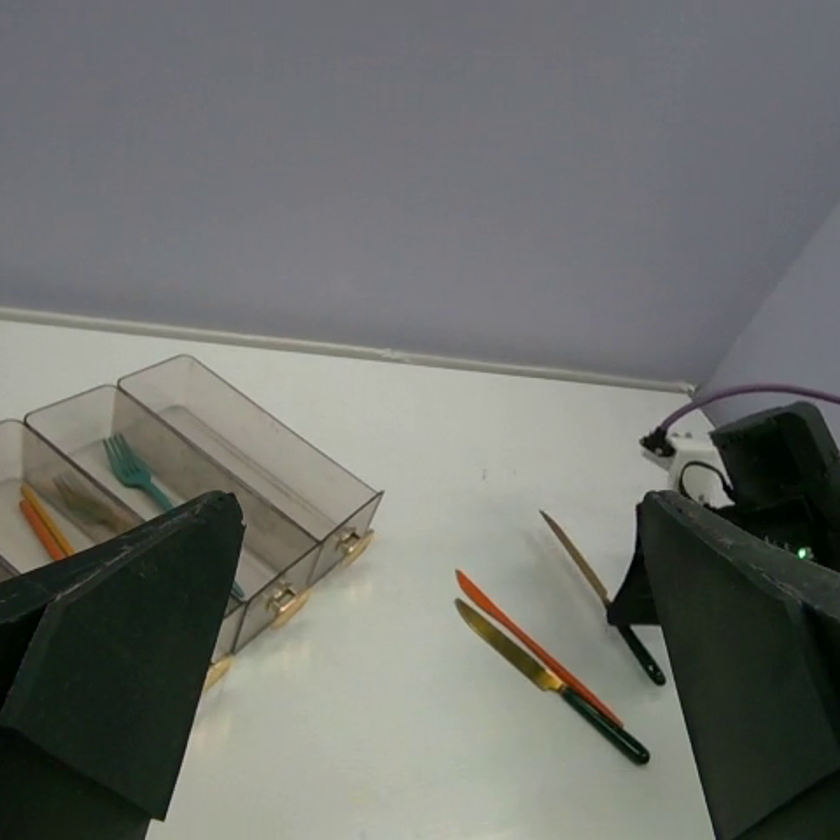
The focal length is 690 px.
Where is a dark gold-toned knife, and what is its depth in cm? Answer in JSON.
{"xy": [536, 672], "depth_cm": 55.8}
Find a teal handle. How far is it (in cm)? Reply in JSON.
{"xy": [622, 739], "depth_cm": 53.7}
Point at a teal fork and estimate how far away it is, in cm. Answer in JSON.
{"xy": [128, 468], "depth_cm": 56.0}
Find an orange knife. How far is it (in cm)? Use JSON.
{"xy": [469, 587], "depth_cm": 60.3}
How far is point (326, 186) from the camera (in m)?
0.707
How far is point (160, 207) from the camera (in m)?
0.668
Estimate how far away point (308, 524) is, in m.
0.589
